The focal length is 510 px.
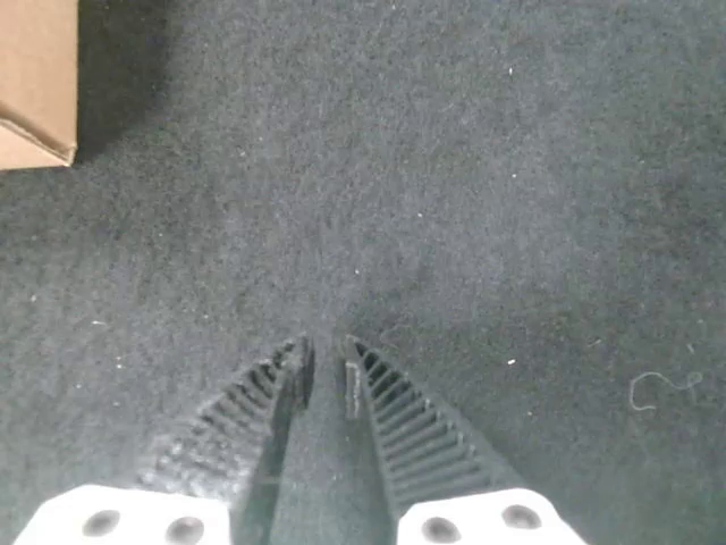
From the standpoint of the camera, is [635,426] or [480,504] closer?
[480,504]

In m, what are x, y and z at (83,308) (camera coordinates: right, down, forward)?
(-0.081, 0.012, 0.153)

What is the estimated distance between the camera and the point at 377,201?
152mm

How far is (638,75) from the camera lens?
0.492 ft

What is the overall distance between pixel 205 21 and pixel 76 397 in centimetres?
11.9

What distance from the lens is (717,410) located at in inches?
5.61

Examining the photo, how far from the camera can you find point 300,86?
15.5 centimetres

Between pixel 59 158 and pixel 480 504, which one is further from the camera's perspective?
pixel 59 158

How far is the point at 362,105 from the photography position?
0.154 m

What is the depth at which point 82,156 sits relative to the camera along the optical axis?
156 mm

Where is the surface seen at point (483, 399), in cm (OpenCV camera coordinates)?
(3.6, 3.8, 14.6)

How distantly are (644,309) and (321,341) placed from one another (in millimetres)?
92

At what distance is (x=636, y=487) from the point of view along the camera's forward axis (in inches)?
5.59

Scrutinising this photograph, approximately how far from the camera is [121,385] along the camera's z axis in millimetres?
150

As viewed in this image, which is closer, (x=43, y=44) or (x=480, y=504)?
(x=480, y=504)

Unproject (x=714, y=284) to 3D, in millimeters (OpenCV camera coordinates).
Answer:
(100, 5, 145)

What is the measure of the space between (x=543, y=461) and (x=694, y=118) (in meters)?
0.107

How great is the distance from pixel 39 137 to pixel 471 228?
0.120 meters

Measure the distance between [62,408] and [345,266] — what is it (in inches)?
3.62

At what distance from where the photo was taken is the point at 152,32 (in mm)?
159

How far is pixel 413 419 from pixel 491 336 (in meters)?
0.053
